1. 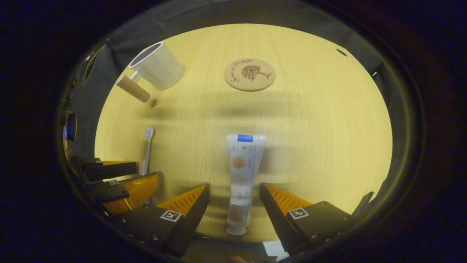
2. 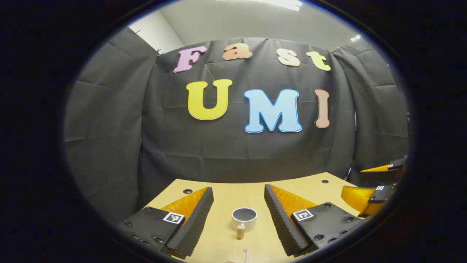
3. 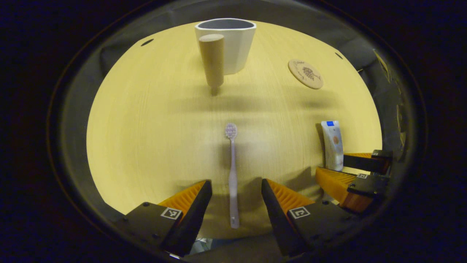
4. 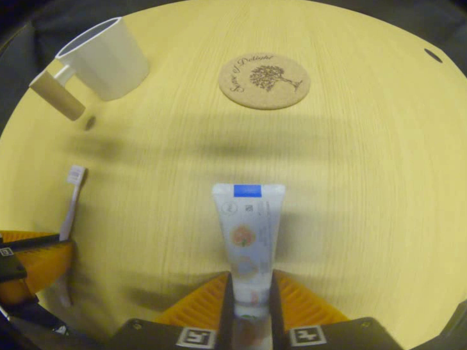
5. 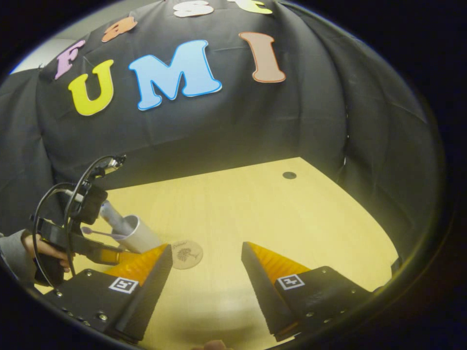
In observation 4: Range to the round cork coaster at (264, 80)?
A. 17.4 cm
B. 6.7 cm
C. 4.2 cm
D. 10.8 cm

A. 17.4 cm

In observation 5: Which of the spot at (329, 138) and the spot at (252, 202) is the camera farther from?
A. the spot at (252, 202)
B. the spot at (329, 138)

B. the spot at (329, 138)

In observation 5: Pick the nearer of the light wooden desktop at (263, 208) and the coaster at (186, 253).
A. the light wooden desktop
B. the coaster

B. the coaster

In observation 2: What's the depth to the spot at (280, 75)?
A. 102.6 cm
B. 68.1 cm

B. 68.1 cm

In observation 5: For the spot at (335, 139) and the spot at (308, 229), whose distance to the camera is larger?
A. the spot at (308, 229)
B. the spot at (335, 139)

B. the spot at (335, 139)

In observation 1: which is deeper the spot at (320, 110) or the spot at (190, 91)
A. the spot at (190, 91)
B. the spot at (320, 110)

A. the spot at (190, 91)

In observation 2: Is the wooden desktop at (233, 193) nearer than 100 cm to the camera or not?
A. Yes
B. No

A. Yes

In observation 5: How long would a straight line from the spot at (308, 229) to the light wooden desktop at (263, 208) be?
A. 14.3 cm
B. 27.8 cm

A. 14.3 cm

